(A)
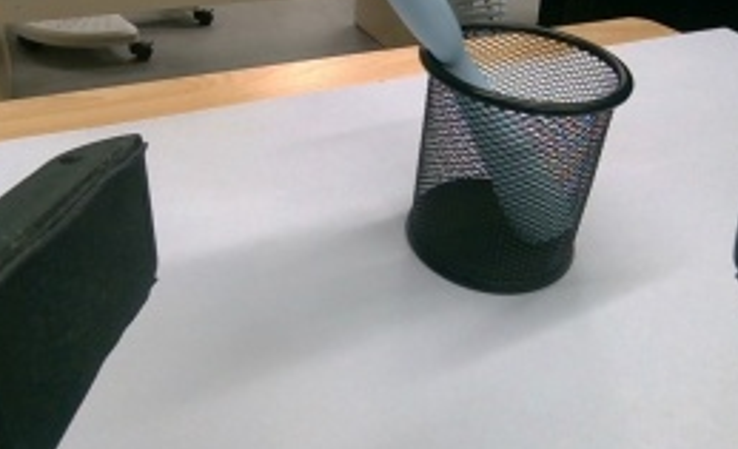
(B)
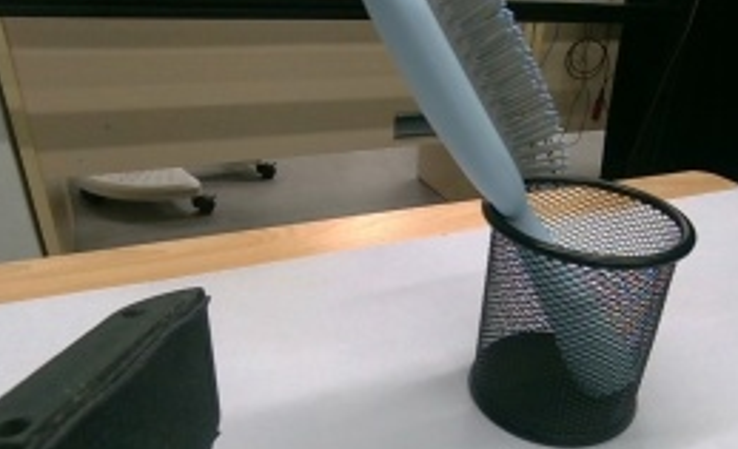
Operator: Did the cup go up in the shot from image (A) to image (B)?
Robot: No
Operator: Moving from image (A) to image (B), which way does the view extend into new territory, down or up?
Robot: Up
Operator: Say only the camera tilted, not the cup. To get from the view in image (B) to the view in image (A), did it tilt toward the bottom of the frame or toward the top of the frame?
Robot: Toward the bottom of the frame
